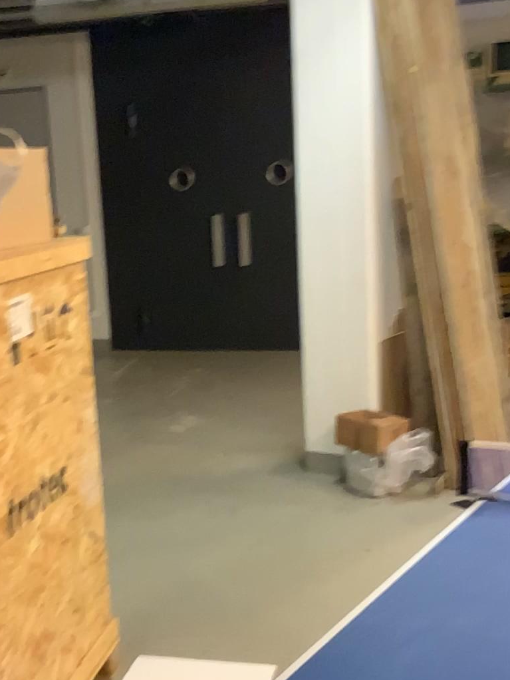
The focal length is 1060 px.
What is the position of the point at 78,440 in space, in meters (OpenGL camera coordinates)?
(-0.52, -0.29, -3.07)

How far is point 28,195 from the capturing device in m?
2.80

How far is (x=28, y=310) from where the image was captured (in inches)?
110

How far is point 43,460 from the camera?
2.85 metres

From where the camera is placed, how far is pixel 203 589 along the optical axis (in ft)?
13.1

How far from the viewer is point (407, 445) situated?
16.4 feet

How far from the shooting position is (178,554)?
4.38m

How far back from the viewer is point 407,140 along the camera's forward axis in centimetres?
496

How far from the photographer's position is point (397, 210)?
503 cm

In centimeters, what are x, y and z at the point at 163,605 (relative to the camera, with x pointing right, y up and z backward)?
(-34, -98, -387)

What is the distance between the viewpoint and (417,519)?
461cm
